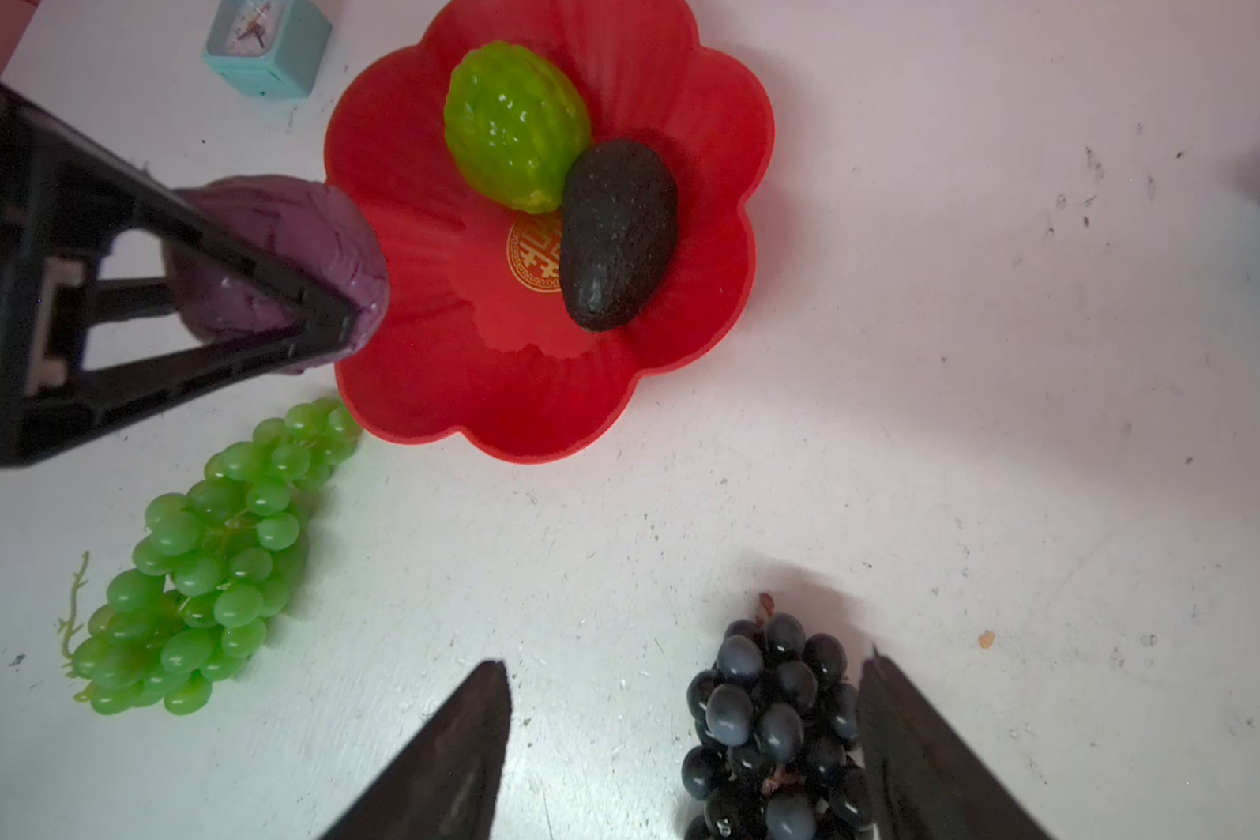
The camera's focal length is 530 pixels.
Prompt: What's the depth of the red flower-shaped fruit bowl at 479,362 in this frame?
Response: 0.296 metres

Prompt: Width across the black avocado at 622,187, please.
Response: 0.056 metres

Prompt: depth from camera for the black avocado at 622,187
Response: 0.251 metres

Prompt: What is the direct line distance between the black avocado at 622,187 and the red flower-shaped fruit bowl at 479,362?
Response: 0.122 metres

